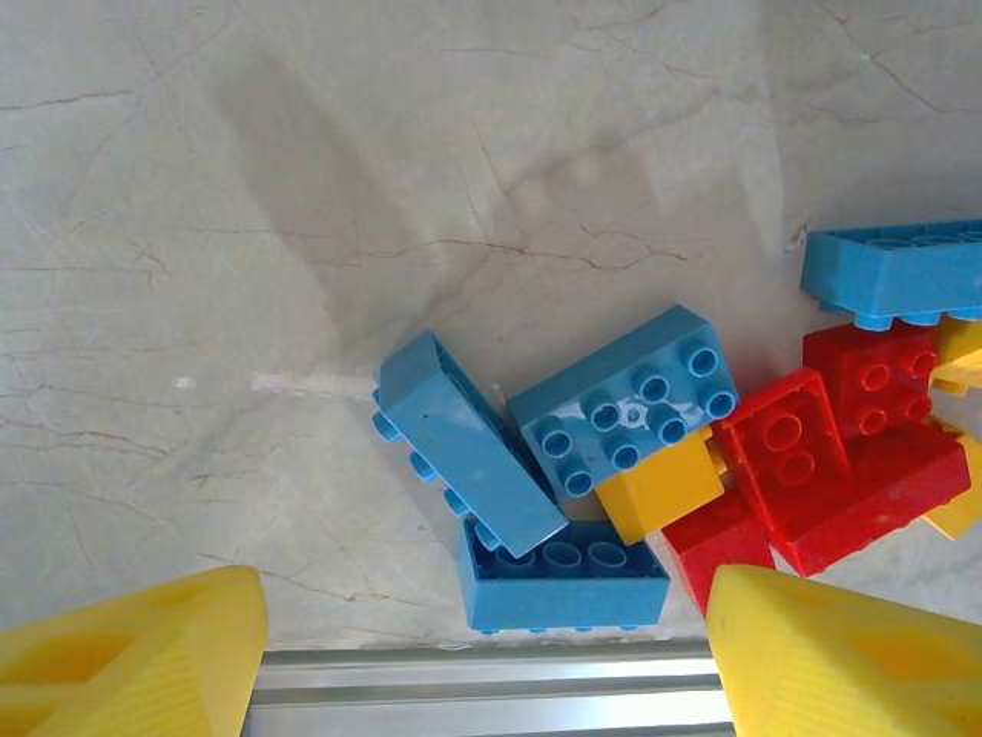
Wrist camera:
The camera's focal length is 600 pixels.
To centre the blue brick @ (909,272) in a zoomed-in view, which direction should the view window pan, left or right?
right

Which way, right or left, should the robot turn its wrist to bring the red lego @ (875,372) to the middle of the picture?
right

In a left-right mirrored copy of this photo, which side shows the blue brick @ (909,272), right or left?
left

